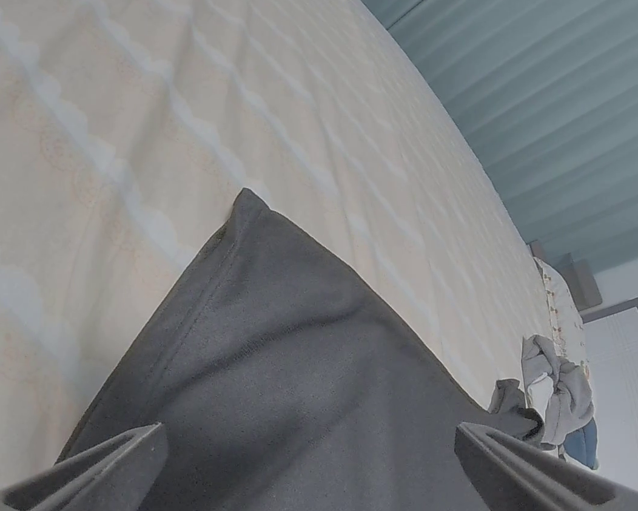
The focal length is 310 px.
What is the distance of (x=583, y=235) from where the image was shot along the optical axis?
4.846ft

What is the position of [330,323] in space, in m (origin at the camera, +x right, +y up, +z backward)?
(0.008, -0.045, -0.205)

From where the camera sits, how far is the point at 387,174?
386mm

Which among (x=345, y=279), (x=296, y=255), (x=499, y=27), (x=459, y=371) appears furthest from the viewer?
(x=499, y=27)

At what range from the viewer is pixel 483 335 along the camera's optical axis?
1.420ft

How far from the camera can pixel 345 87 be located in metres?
0.414

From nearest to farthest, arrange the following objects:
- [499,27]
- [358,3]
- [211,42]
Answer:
[211,42] → [358,3] → [499,27]

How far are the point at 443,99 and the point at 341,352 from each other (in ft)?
4.859

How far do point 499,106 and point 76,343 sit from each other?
64.75 inches

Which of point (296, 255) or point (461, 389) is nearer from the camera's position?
point (296, 255)

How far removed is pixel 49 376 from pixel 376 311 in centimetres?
21.0

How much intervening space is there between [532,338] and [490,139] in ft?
3.668

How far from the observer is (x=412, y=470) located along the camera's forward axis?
209mm

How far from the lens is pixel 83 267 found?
120 mm

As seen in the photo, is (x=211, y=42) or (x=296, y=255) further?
(x=211, y=42)

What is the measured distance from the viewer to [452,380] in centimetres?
29.6

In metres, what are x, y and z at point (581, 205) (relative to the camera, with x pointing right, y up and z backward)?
(1.388, 0.287, -1.376)

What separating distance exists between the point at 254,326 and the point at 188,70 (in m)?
0.200

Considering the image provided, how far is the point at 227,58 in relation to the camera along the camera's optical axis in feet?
0.832

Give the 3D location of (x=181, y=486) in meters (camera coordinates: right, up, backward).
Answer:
(-0.057, -0.096, -0.104)

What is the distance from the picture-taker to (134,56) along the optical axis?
18.0 cm

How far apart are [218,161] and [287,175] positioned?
6.1cm

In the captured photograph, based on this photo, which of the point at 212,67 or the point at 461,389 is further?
the point at 461,389
